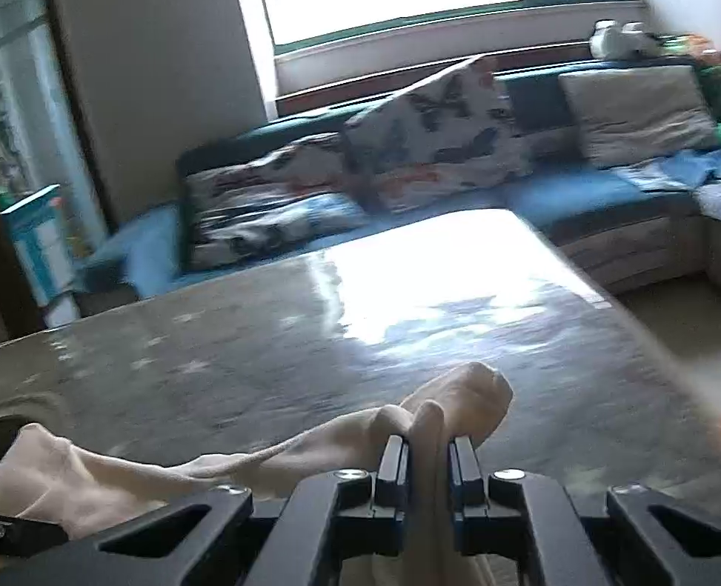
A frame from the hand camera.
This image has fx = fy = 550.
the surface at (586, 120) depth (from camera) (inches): 72.2
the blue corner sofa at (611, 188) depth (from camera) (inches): 59.8
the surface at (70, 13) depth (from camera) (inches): 69.3
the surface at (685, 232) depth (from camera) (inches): 55.5
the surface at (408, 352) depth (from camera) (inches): 15.2
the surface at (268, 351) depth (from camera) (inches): 17.4
